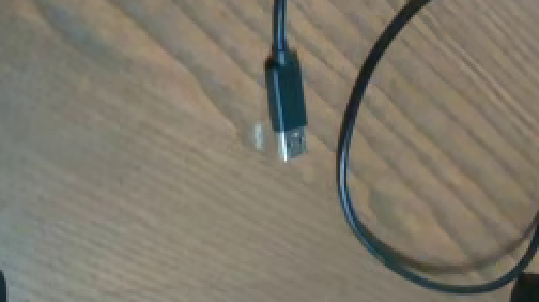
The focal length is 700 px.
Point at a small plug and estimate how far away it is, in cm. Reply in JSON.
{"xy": [283, 65], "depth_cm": 28.6}
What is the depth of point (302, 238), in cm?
30.9
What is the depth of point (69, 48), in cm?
24.2
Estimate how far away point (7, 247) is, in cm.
24.2
